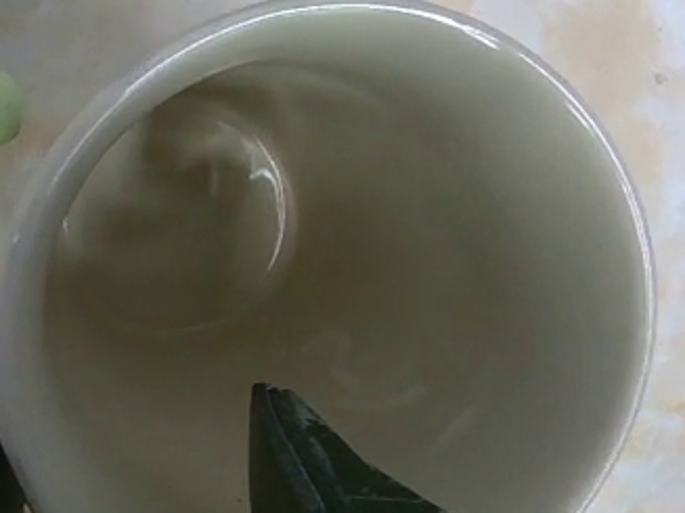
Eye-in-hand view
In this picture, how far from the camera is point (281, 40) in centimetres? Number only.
12.2
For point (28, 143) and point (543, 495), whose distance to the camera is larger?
point (28, 143)
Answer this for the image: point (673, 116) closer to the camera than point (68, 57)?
No
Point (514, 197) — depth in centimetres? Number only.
14.6
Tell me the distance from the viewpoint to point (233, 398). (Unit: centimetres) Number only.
20.4
